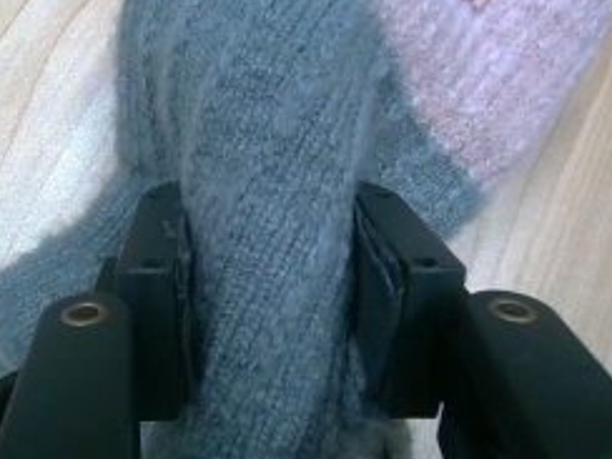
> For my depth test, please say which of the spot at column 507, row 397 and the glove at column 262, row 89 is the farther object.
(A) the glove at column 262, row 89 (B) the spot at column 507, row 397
A
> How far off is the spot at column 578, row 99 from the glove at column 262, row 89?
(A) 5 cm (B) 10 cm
B
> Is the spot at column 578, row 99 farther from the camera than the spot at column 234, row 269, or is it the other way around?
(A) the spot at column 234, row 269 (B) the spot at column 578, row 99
B
